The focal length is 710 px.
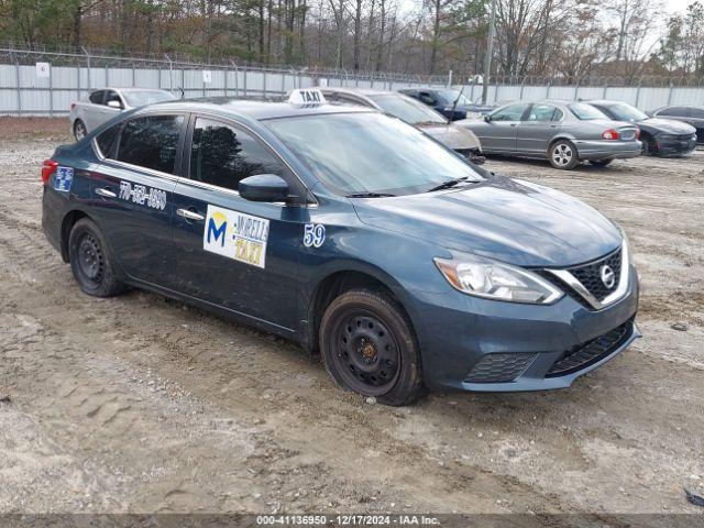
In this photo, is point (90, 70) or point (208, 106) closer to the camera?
point (208, 106)

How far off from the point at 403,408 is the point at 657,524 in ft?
4.59

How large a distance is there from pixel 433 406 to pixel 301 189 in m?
1.46

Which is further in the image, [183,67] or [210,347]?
[183,67]

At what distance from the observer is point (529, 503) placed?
3.14m

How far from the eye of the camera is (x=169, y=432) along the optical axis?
145 inches

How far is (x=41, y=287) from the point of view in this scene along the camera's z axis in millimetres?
6105

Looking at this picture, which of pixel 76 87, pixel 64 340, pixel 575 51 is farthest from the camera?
pixel 575 51

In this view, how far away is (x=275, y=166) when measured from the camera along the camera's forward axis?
436 cm

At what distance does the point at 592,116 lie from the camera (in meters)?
15.4

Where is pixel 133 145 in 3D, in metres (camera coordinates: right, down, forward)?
(-1.66, -0.90, 5.43)

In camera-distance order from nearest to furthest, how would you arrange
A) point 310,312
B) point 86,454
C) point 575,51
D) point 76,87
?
point 86,454, point 310,312, point 76,87, point 575,51

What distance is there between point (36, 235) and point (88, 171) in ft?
8.98

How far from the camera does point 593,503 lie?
3148 millimetres

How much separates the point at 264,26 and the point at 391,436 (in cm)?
5617

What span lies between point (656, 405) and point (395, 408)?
4.97ft

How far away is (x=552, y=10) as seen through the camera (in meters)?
61.9

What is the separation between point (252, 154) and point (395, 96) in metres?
9.21

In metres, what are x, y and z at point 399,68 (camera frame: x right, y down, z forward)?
(4.75, -19.37, 70.88)

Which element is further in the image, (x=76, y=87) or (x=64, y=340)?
(x=76, y=87)

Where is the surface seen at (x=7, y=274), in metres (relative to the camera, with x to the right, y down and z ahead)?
(-3.13, 0.09, 6.49)

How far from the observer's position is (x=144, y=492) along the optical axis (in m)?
3.17

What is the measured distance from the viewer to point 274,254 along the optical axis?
14.0 feet
